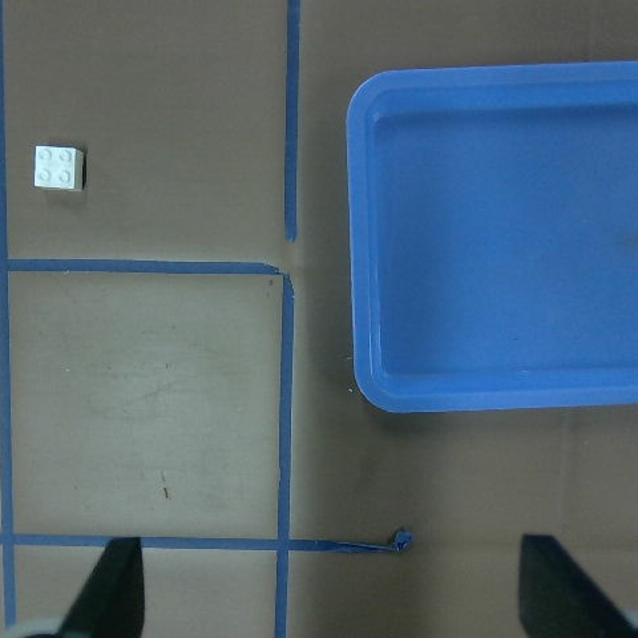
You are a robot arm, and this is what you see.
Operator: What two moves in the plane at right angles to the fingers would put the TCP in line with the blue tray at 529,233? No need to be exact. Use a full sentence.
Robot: Aiming the tool tip at the blue tray without moving forward requires 19 cm right and 9 cm up.
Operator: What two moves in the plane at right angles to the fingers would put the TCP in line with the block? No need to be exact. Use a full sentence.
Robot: Aiming the tool tip at the block without moving forward requires 20 cm left and 15 cm up.
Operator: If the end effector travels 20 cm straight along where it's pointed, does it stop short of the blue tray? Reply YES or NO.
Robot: YES
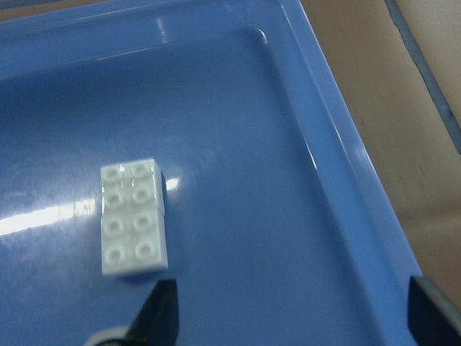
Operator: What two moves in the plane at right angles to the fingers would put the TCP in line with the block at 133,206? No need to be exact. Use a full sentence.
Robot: Aiming the tool tip at the block at 133,206 without moving forward requires 9 cm left and 2 cm up.
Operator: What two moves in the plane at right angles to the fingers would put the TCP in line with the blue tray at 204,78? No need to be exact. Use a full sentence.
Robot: Aiming the tool tip at the blue tray without moving forward requires 6 cm left and 10 cm up.
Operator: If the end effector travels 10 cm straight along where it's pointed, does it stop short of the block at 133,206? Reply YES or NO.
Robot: NO
